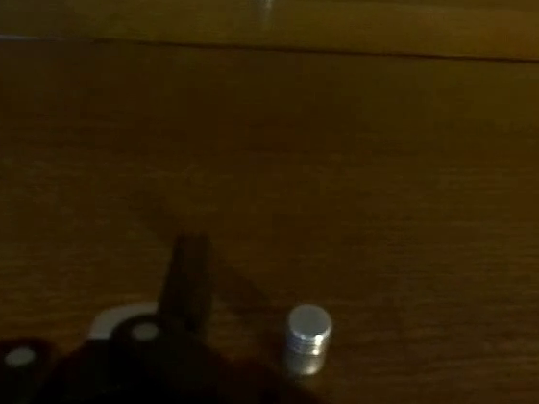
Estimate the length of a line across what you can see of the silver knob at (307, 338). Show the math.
True size ≈ 2.0 cm
Edges: (305, 378), (310, 304)
Size in pixels = √((310 - 305)² + (378 - 304)²) = 74 px
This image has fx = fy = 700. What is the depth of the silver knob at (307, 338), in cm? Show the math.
Depth = focal length · true size / size in pixels = 700 · 2.0 / 74 = 18.9 cm
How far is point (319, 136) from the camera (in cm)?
27.5
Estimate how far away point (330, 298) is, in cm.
21.4
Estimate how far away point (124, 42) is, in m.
0.318
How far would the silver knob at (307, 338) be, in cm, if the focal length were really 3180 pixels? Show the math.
Depth = focal length · true size / size in pixels = 3180 · 2.0 / 74 = 85.9 cm
